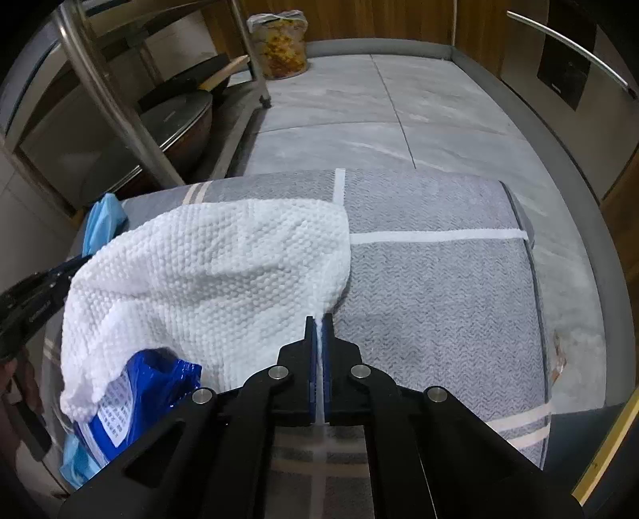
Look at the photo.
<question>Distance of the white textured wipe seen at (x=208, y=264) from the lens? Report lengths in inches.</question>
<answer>about 4.8 in</answer>
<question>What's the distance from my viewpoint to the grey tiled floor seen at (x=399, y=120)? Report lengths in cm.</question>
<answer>about 56.3 cm</answer>
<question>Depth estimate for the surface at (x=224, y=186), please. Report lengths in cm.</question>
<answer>about 18.7 cm</answer>
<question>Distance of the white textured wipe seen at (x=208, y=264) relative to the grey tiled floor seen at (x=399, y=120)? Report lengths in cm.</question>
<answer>about 65.1 cm</answer>
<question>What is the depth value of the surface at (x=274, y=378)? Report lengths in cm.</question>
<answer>about 7.5 cm</answer>
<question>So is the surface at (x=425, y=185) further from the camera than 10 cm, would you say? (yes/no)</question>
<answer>yes</answer>
